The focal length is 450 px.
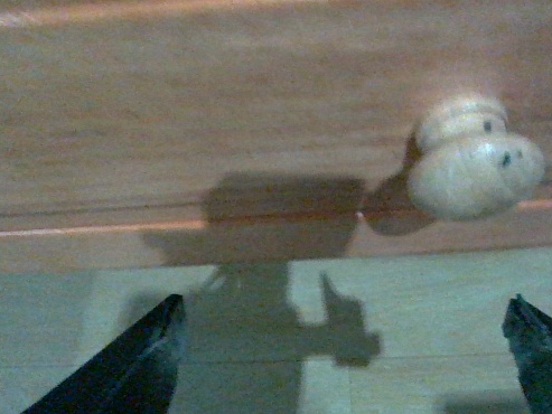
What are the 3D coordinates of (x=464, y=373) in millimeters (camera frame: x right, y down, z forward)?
(169, 149, 386)

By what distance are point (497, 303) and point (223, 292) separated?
273 millimetres

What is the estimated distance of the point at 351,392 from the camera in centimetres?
39.2

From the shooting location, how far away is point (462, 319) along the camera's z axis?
0.412 m

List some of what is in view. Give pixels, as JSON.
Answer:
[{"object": "knob", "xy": [474, 165]}]

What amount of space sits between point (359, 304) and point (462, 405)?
12.7cm

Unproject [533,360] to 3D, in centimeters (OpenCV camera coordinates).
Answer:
(5.3, 3.2, 8.7)

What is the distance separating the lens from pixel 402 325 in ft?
1.373

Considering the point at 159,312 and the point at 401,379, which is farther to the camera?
the point at 401,379

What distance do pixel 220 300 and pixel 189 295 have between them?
3.4 cm

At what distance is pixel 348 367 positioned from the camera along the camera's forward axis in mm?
404

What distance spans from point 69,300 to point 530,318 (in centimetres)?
49.4

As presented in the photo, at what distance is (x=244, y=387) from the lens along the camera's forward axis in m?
0.409

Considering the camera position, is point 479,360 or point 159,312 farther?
point 479,360

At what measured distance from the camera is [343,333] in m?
0.422

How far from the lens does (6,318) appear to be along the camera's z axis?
1.619ft

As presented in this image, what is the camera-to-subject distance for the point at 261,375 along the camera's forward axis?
0.413 meters
